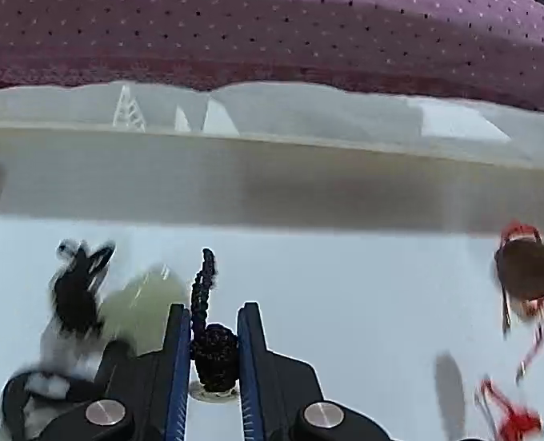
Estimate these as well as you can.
[request] How far away from the viewer does the surface at (x=360, y=371) sit?
1. 7.8in
2. 12.5in
[reply] 1
[request] Give me the direct distance from the surface at (x=166, y=116) to the surface at (x=329, y=63).
1. 19.8in
2. 29.6in
3. 13.3in
[reply] 2
[request] Next: the surface at (x=166, y=116) or the surface at (x=329, y=63), which is closer to the camera?
1. the surface at (x=329, y=63)
2. the surface at (x=166, y=116)
[reply] 2
[request] How much distance separates the camera from the surface at (x=121, y=317)?
1. 6.7in
2. 3.7in
3. 12.4in
4. 2.0in
[reply] 1
[request] Tell me which of the surface at (x=71, y=323) and the surface at (x=413, y=310) sits nearer to the lens.
1. the surface at (x=413, y=310)
2. the surface at (x=71, y=323)
[reply] 2
[request] What's the camera depth reading for the surface at (x=539, y=137)?
1. 6.1in
2. 11.7in
[reply] 2
[request] Based on this photo, what's the distance between the surface at (x=121, y=317) and the surface at (x=539, y=137)?
1. 11.2in
2. 6.9in
[reply] 1
[request] How far do you reckon the surface at (x=71, y=323) is from the surface at (x=413, y=310)?
1. 26.5in
2. 2.7in
3. 12.3in
4. 5.7in
[reply] 4
